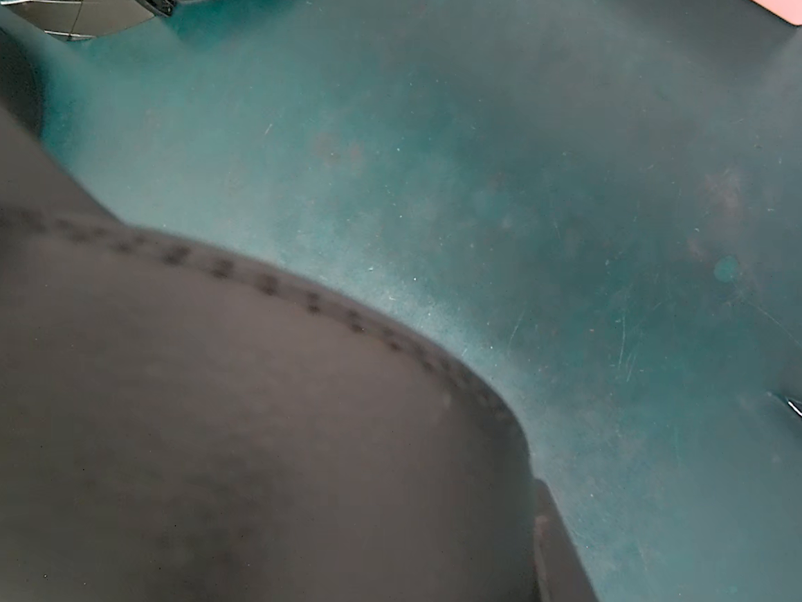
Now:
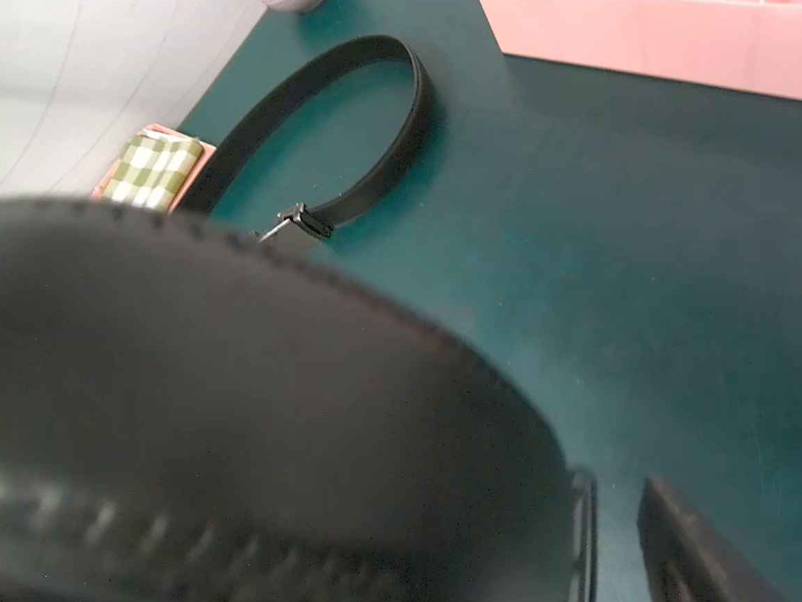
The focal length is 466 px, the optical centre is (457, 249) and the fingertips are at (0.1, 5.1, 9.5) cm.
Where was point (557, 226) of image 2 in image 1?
[472, 72]
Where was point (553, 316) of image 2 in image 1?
[456, 174]
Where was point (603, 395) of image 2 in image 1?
[495, 263]
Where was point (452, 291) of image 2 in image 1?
[340, 122]
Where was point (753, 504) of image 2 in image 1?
[609, 371]
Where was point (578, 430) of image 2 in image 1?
[466, 293]
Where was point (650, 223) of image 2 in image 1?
[572, 93]
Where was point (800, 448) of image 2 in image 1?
[657, 329]
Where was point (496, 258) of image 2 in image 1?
[397, 94]
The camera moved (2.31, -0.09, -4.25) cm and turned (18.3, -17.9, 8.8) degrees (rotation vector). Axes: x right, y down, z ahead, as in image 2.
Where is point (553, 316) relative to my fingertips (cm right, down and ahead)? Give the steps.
Match in image 1: (456, 174)
Lens distortion: small
Corrected for the turn = (456, 174) rotated by (-18.3, 17.9, -8.8) degrees = (607, 314)
Shift in x = 607 − 553 = 54 px
Pixels from centre = 607 − 457 = 150 px
Depth = (focal length × move right − pixels from centre × move ahead) / shift = (466 × 2.31 − 150 × (-4.25)) / 54 = (1076.46 − (-637.5)) / 54 = 1713.96 / 54 = 31.7 cm
Right of the camera ≈ 6.6 cm
Down from the camera ≈ 4.2 cm
Offset = (right, down, depth) − fingertips = (6.6, 4.2, 31.7) − (0.1, 5.1, 9.5) = (6.5, -0.9, 22.2) cm
Between the fingers? no
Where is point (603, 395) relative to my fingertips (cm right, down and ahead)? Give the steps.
Match in image 1: (495, 263)
Lens distortion: small
Corrected for the turn = (495, 263) rotated by (-18.3, 17.9, -8.8) degrees = (674, 408)
Shift in x = 674 − 603 = 71 px
Pixels from centre = 674 − 457 = 217 px
Depth = (focal length × move right − pixels from centre × move ahead) / shift = (466 × 2.31 − 217 × (-4.25)) / 71 = (1076.46 − (-922.25)) / 71 = 1998.71 / 71 = 28.2 cm
Right of the camera ≈ 8.8 cm
Down from the camera ≈ 8.2 cm
Offset = (right, down, depth) − fingertips = (8.8, 8.2, 28.2) − (0.1, 5.1, 9.5) = (8.7, 3.1, 18.7) cm
Between the fingers? no
